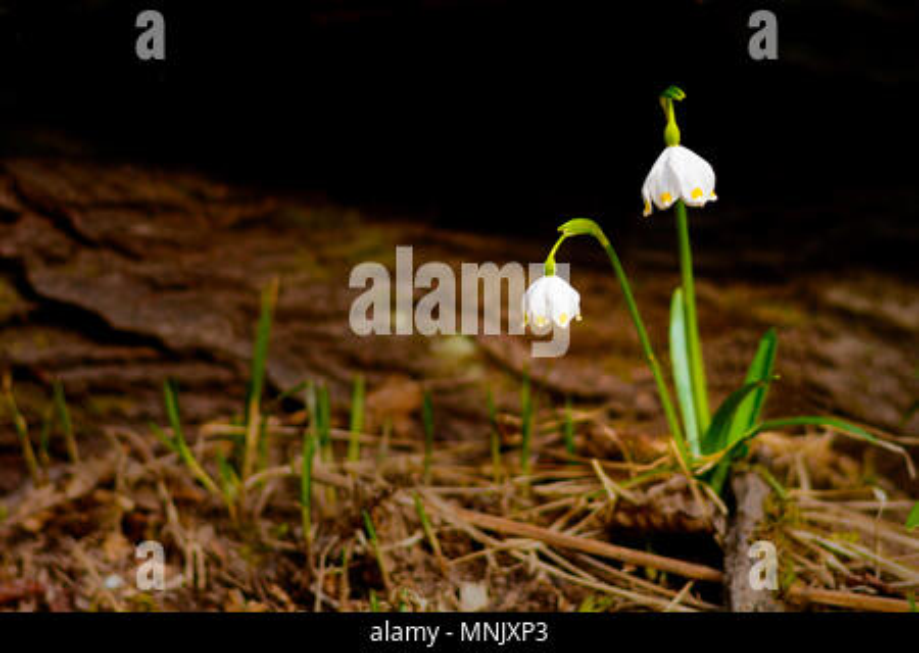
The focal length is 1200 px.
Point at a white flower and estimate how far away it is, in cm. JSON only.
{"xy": [679, 180], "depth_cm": 35.3}
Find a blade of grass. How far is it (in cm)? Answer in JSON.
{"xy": [258, 378], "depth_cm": 46.3}
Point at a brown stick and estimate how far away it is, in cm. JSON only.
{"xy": [587, 545], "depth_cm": 38.9}
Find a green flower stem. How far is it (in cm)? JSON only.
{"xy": [691, 321], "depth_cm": 39.7}
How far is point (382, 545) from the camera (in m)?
0.40
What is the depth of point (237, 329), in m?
0.50
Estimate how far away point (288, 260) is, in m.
0.53
